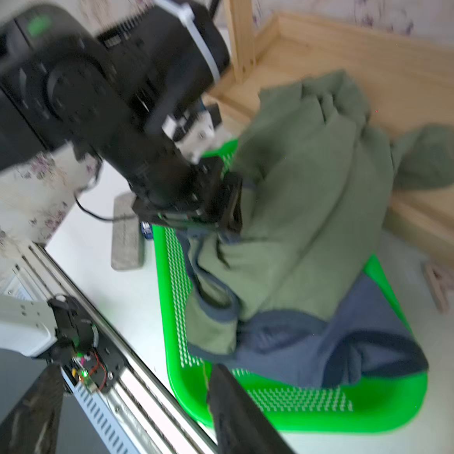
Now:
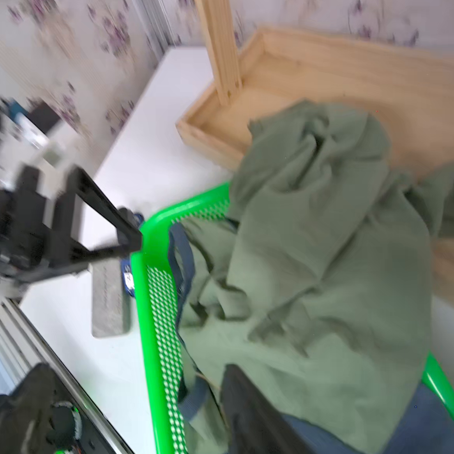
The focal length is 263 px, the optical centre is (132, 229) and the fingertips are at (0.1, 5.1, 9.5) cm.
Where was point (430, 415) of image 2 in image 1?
[368, 294]
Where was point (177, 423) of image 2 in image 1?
[181, 320]
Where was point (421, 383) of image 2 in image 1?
[363, 272]
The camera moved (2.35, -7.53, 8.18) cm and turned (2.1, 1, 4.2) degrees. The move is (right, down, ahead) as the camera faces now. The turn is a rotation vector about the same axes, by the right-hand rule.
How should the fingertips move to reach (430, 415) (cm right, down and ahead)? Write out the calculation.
Same point in image 1: (368, 294)
Lens distortion: small
Without the rotation = (368, 294) rotated by (-2.1, -1, -4.2) degrees = (366, 286)
Disparity in y = 286 − 415 = -129 px
Pixels from centre = 286 − 229 = 57 px
Depth = (focal length × move down − pixels from centre × move ahead) / disparity = (263 × (-7.53) − 57 × 8.18) / (-129) = (-1980.39 − 466.26) / (-129) = -2446.65 / (-129) = 19.0 cm
Right of the camera ≈ 21.6 cm
Down from the camera ≈ 12.6 cm
Offset = (right, down, depth) − fingertips = (21.6, 12.6, 19.0) − (0.1, 5.1, 9.5) = (21.5, 7.5, 9.5) cm
Between the fingers? no
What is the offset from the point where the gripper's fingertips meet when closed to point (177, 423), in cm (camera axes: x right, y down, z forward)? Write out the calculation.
Same point in image 1: (181, 320)
Lens distortion: small
Without the rotation = (181, 320) rotated by (-2.1, -1, -4.2) degrees = (184, 327)
Disparity in y = 327 − 423 = -96 px
Pixels from centre = 327 − 229 = 98 px
Depth = (focal length × move down − pixels from centre × move ahead) / disparity = (263 × (-7.53) − 98 × 8.18) / (-96) = (-1980.39 − 801.64) / (-96) = -2782.03 / (-96) = 29.0 cm
Right of the camera ≈ 4.9 cm
Down from the camera ≈ 20.0 cm
Offset = (right, down, depth) − fingertips = (4.9, 20.0, 29.0) − (0.1, 5.1, 9.5) = (4.8, 14.9, 19.5) cm
Between the fingers? no
